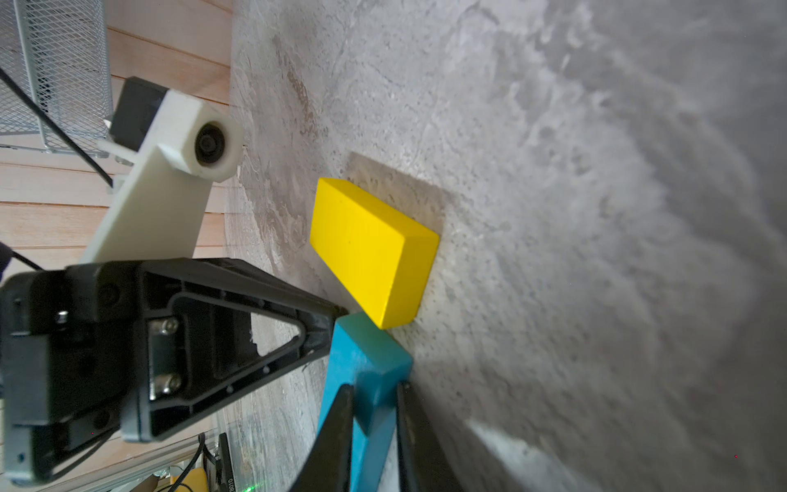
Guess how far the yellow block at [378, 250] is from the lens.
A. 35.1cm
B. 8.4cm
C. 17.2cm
B.
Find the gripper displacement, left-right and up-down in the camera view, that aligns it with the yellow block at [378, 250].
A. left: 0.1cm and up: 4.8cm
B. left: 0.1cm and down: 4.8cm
A.
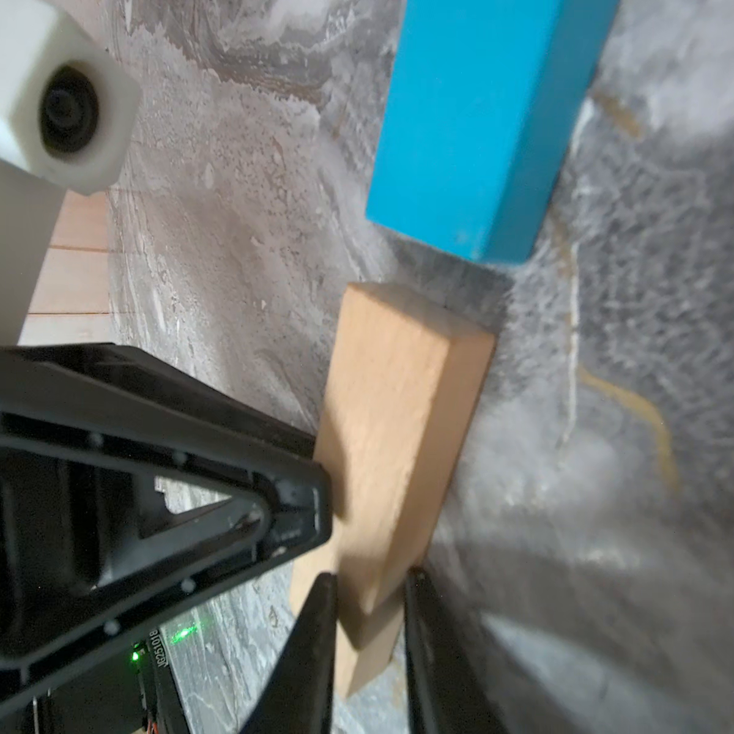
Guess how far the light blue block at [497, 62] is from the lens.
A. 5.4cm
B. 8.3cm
A.
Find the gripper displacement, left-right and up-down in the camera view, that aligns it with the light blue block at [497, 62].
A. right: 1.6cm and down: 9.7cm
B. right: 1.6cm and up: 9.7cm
B.
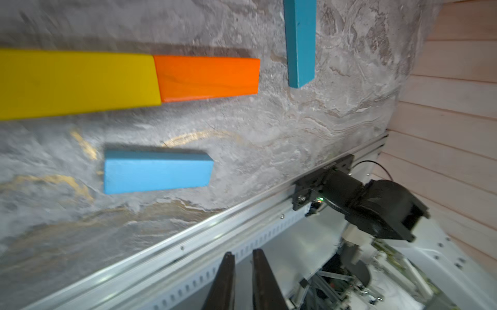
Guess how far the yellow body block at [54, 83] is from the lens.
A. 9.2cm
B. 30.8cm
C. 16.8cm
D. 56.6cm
A.
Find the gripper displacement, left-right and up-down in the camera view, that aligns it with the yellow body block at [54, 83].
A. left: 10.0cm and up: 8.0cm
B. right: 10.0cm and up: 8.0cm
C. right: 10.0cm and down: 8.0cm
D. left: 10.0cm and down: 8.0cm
A.
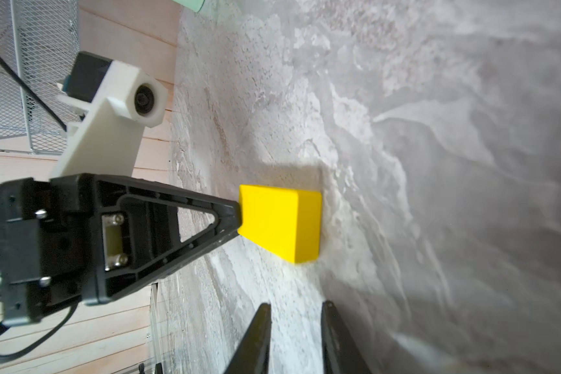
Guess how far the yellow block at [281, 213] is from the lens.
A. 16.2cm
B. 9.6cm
B.
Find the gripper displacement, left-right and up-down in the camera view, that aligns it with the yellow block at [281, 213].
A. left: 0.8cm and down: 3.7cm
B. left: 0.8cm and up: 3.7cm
B.
